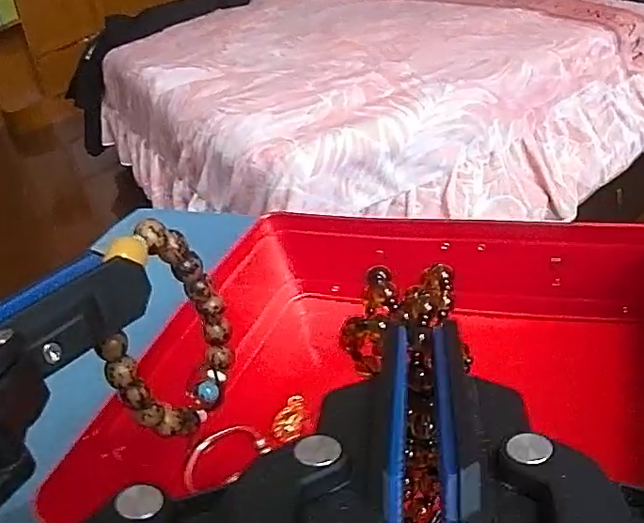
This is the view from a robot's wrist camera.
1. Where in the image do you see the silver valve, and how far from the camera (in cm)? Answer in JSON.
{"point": null, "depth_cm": null}
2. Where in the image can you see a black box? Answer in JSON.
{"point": null}
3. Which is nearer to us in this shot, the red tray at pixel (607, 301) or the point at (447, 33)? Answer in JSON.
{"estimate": "red tray at pixel (607, 301)"}
